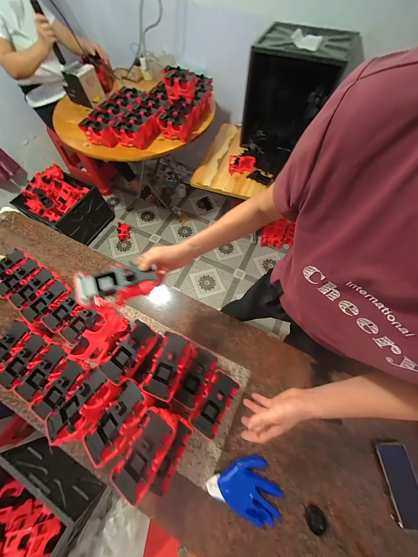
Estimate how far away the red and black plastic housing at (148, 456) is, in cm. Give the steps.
Edges: (170, 413), (122, 496)
Actual size: about 21.1 cm
Apparent size = sqrt((170 - 122)^2 + (496 - 413)^2) = 96 px
Focal length: about 180 px
Depth = focal length * actual size / apparent size = 180 * 21.1 / 96 = 39.6 cm
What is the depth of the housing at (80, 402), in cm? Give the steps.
Edges: (109, 378), (51, 444)
Actual size: about 21.9 cm
Apparent size = sqrt((109 - 51)^2 + (444 - 378)^2) = 88 px
Depth = focal length * actual size / apparent size = 180 * 21.9 / 88 = 44.8 cm
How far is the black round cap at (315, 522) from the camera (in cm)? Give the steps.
Edges: (308, 503), (323, 535)
Actual size: about 9.0 cm
Apparent size = sqrt((323 - 308)^2 + (535 - 503)^2) = 35 px
Depth = focal length * actual size / apparent size = 180 * 9.0 / 35 = 46.3 cm
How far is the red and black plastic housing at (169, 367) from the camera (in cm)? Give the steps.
Edges: (182, 335), (154, 397)
Actual size: about 17.4 cm
Apparent size = sqrt((182 - 154)^2 + (397 - 335)^2) = 68 px
Depth = focal length * actual size / apparent size = 180 * 17.4 / 68 = 46.1 cm
